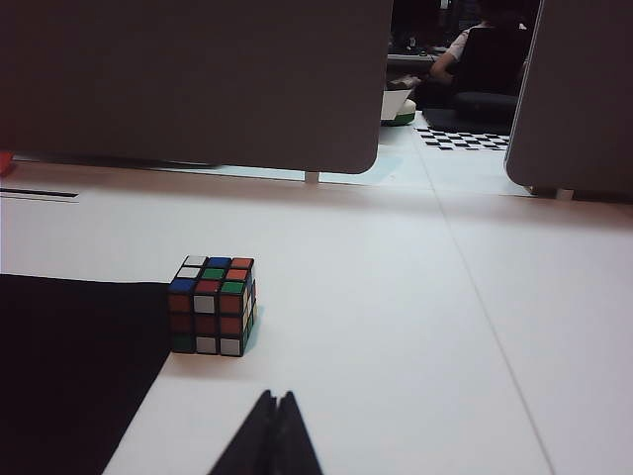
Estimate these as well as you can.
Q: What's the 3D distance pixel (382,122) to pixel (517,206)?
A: about 566 mm
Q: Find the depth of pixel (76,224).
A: about 555 mm
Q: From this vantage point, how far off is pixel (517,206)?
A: about 687 mm
